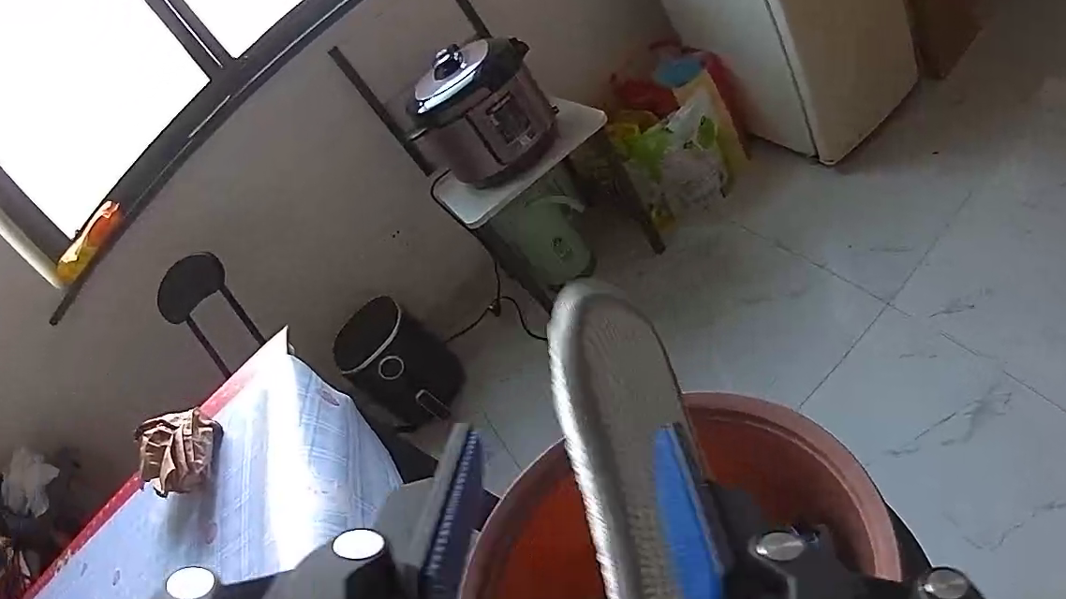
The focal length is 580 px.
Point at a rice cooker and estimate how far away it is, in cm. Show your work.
Position in the image: (484, 121)
Edge pixels: (419, 138), (538, 87)
Size in the image = √((538 - 419)² + (138 - 87)²) = 129 px
Real size ≈ 27.3 cm
Depth = focal length × real size / size in the image = 580 × 27.3 / 129 = 122.7 cm
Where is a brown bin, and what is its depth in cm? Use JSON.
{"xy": [531, 581], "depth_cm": 36.1}
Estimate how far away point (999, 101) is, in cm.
120.1
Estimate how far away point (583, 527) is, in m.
0.384
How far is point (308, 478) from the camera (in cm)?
42.9
